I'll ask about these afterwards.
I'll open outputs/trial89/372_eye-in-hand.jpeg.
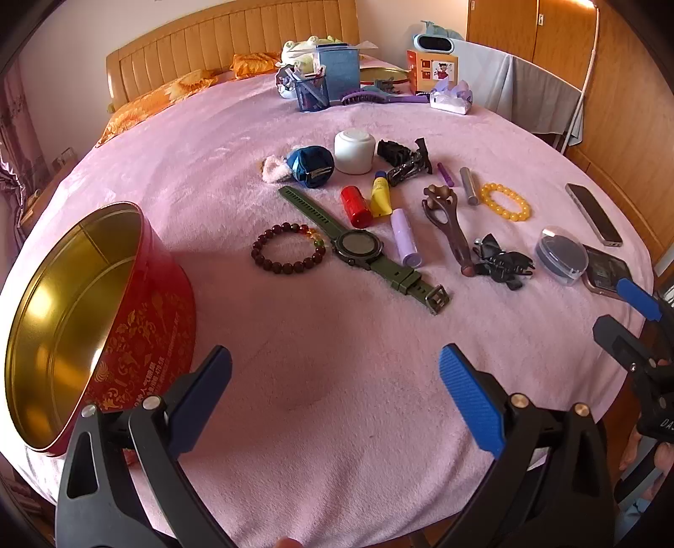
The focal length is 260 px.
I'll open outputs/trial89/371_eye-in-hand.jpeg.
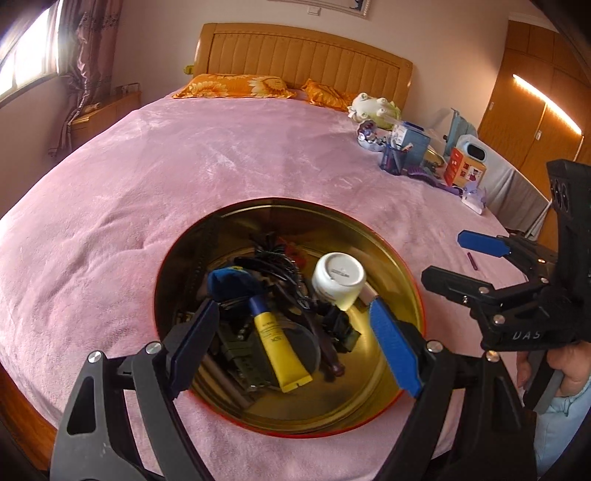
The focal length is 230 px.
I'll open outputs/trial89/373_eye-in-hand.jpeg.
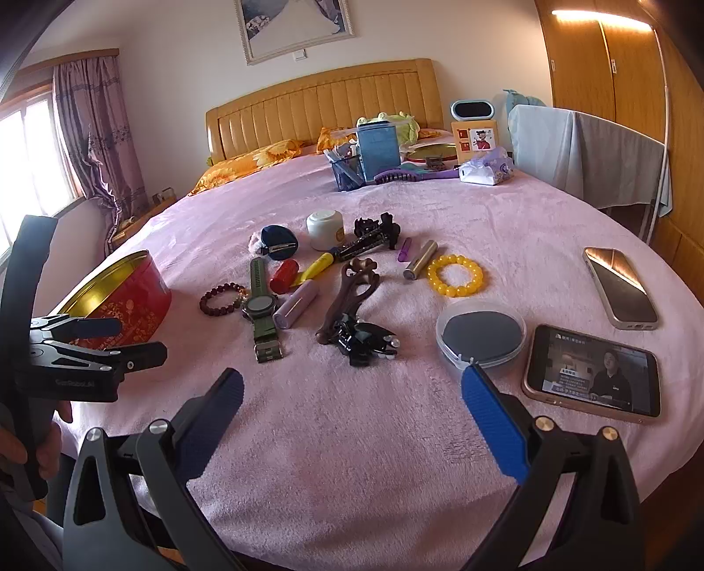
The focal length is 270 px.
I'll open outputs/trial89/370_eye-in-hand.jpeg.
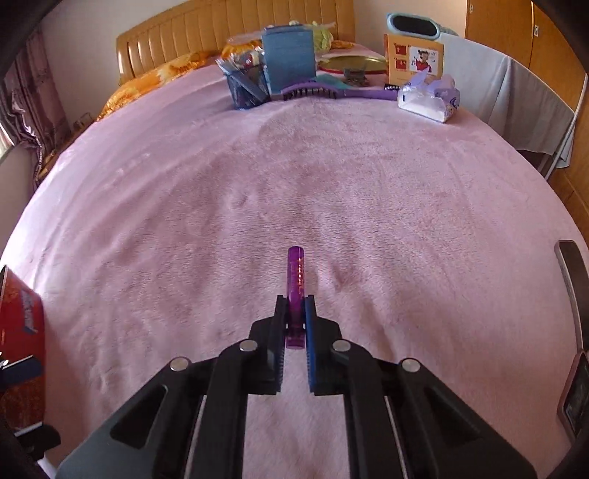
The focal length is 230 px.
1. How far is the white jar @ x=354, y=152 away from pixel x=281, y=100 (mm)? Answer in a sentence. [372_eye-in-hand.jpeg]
The white jar @ x=354, y=152 and pixel x=281, y=100 sit about 500mm from each other.
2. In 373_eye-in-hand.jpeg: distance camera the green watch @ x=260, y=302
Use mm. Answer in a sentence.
The green watch @ x=260, y=302 lies at roughly 313mm from the camera.
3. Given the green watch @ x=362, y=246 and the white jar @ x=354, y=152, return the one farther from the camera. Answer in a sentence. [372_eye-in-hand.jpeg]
Checking the green watch @ x=362, y=246 against the white jar @ x=354, y=152, the farther from the camera turns out to be the white jar.
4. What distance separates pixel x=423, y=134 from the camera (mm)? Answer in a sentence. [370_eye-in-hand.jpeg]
From the look of it, pixel x=423, y=134 is 276mm from the camera.
